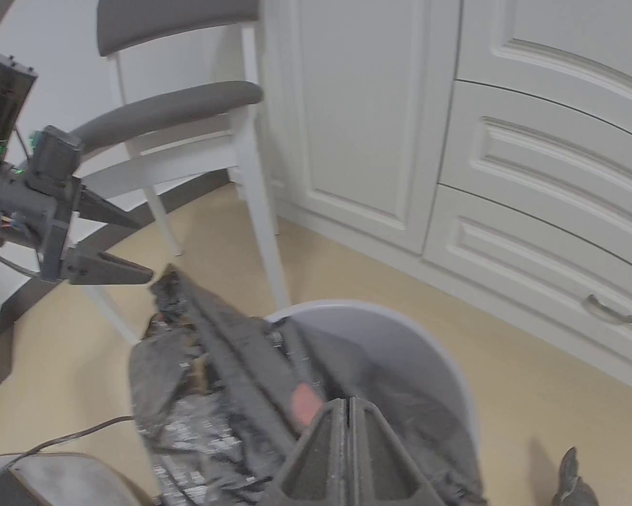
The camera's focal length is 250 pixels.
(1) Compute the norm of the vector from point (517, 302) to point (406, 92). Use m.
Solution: 0.467 m
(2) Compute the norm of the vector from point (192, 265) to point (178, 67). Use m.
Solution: 0.711 m
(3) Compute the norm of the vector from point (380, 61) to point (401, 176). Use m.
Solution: 0.222 m
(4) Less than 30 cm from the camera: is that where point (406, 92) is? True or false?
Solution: false
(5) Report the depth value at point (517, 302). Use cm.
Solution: 41.2 cm
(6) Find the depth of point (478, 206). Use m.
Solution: 0.386 m
